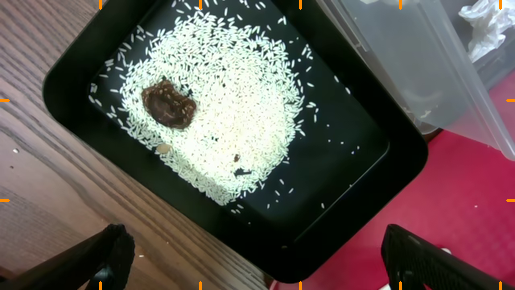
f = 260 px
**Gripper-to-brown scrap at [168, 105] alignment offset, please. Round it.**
Adjust 3 in to the left and 1 in up.

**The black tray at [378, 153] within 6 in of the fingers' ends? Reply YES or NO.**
NO

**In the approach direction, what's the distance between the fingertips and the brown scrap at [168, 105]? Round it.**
Roughly 5 in ahead of the tips.

